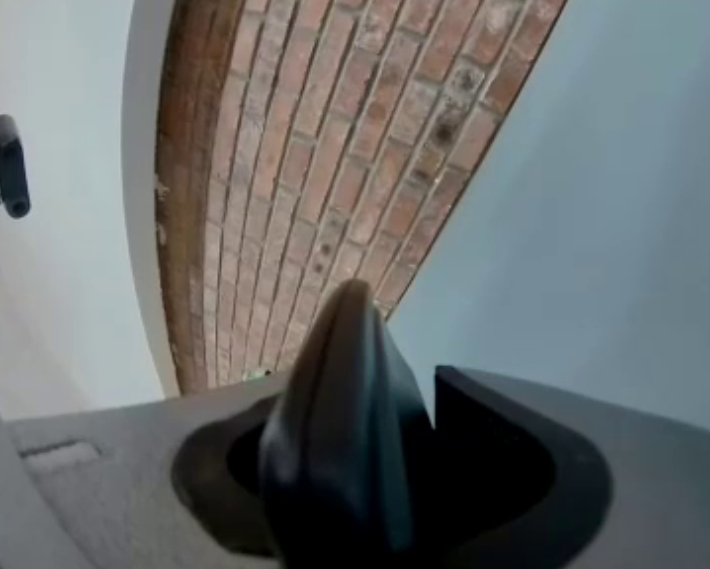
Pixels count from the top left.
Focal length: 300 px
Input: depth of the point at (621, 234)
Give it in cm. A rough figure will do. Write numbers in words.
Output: Sixteen centimetres
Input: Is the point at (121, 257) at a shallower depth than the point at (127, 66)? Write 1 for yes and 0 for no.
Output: 0
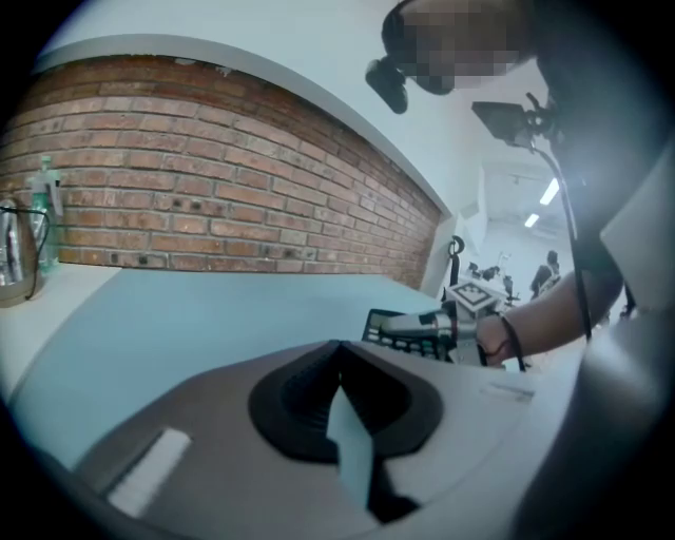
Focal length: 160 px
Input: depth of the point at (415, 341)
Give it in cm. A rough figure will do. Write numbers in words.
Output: Twenty-three centimetres
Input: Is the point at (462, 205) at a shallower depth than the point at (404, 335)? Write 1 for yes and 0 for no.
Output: 0
